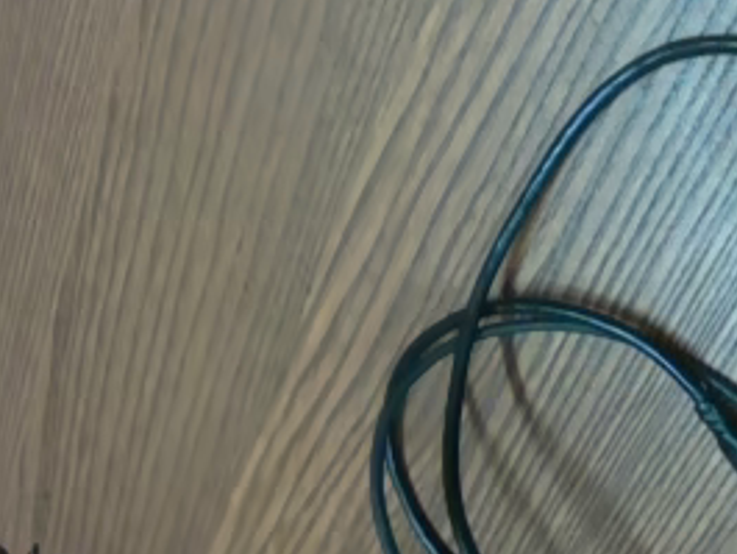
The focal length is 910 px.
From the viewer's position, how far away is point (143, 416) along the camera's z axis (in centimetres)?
40.1

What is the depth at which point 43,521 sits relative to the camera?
18.27 inches

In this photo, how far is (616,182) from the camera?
0.825 feet

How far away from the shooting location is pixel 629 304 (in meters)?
0.26

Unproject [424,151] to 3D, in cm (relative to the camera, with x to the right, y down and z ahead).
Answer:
(1.9, -4.0, 28.9)

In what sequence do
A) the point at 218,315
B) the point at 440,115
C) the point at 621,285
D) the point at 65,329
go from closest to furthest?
the point at 621,285, the point at 440,115, the point at 218,315, the point at 65,329

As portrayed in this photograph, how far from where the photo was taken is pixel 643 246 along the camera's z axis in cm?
25.0

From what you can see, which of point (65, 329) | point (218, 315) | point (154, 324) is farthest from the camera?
point (65, 329)

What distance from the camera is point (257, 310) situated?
34.7 cm

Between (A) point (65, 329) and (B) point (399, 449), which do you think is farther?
(A) point (65, 329)

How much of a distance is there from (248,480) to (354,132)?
0.495 feet

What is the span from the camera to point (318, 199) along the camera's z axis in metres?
0.32

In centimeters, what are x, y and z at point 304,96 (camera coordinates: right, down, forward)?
(-2.1, -6.2, 31.4)

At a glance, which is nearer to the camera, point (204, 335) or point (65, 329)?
point (204, 335)

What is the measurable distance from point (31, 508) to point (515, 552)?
272 millimetres

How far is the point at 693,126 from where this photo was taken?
235 mm

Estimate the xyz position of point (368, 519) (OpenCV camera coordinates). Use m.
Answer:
(0.001, 0.089, 0.335)

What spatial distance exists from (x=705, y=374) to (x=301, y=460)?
164mm

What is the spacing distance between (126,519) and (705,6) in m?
0.33

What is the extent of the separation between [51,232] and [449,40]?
0.715 feet

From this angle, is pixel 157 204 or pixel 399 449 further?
pixel 157 204

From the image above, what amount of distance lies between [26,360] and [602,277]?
0.29m

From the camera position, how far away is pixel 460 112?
10.95 inches
